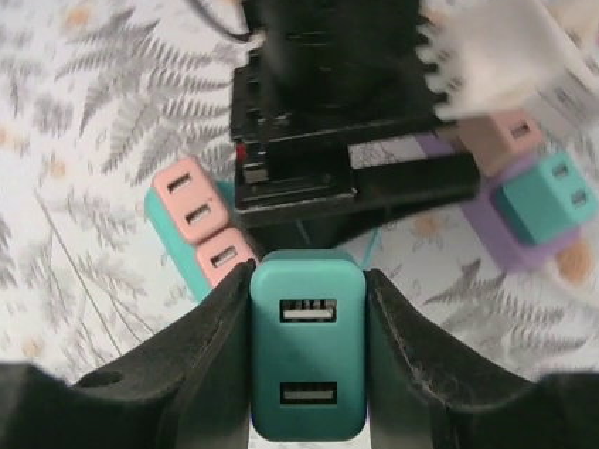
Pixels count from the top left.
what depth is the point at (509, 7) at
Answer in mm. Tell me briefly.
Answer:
The point at (509, 7) appears at a camera distance of 230 millimeters.
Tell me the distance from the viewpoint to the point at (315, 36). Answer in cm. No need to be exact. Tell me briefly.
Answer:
Relative to the camera, the point at (315, 36) sits at a depth of 19 centimeters.
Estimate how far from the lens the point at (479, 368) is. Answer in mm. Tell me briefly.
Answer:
Relative to the camera, the point at (479, 368) sits at a depth of 80 millimeters.
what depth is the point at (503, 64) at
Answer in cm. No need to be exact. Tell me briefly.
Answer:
The point at (503, 64) sits 22 centimeters from the camera.
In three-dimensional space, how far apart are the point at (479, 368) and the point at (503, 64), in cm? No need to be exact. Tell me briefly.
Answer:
The estimated distance from the point at (503, 64) to the point at (479, 368) is 17 centimeters.
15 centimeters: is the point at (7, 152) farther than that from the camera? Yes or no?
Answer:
yes
